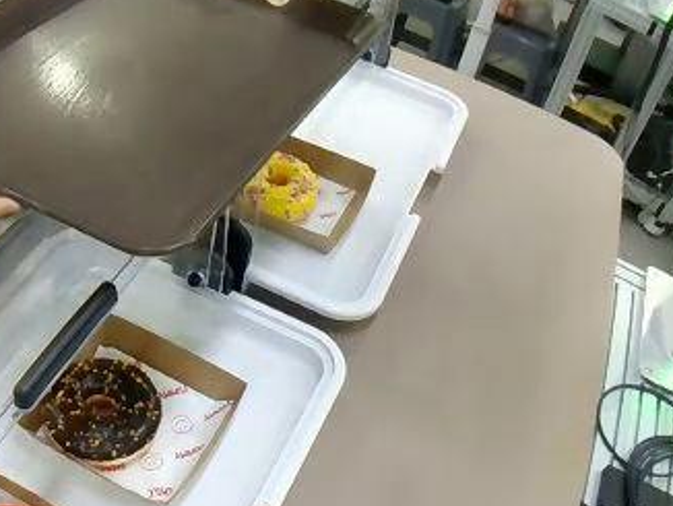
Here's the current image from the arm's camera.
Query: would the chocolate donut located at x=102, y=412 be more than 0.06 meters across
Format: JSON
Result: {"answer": true}
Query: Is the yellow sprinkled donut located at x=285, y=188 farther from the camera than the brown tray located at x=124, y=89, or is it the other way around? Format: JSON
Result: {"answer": "yellow sprinkled donut"}
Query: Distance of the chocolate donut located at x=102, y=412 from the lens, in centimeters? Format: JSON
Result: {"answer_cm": 57.6}
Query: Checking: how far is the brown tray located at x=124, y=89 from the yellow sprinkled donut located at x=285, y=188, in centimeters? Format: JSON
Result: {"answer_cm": 24.7}
